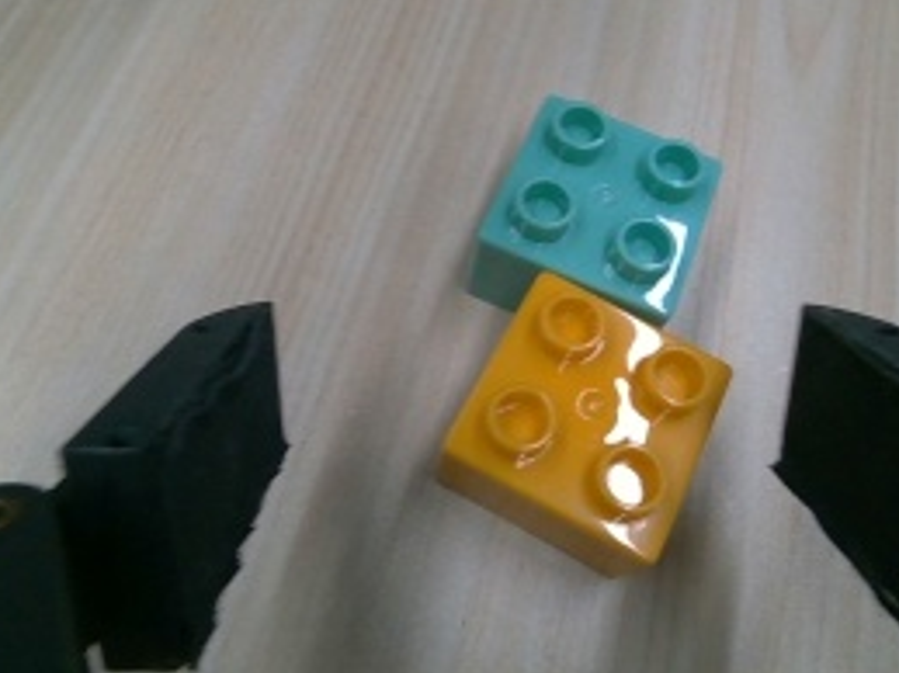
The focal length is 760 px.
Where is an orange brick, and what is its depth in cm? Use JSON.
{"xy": [577, 435], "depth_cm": 10.4}
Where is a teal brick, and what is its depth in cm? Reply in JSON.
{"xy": [605, 202], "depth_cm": 12.0}
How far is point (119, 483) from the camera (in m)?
0.063
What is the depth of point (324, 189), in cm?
13.9
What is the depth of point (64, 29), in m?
0.149
